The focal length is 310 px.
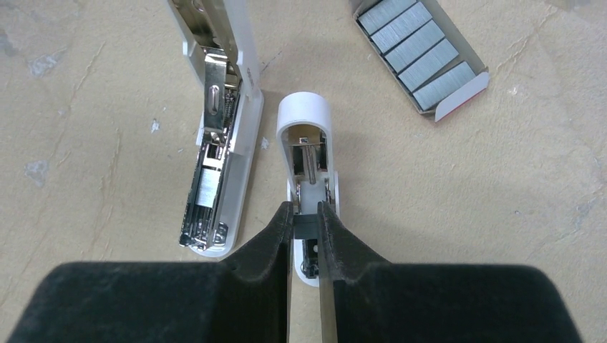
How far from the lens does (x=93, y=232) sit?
0.197 meters

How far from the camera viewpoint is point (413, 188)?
182 millimetres

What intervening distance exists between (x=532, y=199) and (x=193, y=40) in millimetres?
198

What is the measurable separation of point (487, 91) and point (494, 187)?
0.184 ft

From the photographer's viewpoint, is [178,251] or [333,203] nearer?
[333,203]

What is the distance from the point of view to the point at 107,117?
0.197 m

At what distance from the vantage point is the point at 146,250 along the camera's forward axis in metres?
0.194

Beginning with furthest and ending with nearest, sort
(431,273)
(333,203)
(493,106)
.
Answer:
(493,106)
(333,203)
(431,273)

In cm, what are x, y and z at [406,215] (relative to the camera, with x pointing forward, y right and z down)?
(18.3, 5.7, 2.3)

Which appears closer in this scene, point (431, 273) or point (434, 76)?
point (431, 273)

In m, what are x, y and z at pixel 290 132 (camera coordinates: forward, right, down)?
(0.126, -0.007, -0.018)

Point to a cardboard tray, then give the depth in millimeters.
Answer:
[461, 96], 170 millimeters

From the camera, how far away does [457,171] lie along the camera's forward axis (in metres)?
0.181

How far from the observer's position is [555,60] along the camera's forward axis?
0.177 meters

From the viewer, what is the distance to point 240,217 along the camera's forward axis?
185mm

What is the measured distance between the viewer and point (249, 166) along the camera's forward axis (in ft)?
0.604

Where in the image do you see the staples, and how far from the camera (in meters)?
(305, 227), 0.150 meters

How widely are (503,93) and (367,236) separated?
115 millimetres

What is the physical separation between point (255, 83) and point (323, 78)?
0.043m

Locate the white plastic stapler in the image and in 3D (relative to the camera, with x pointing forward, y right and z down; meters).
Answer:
[222, 164], at (0.163, -0.045, -0.006)
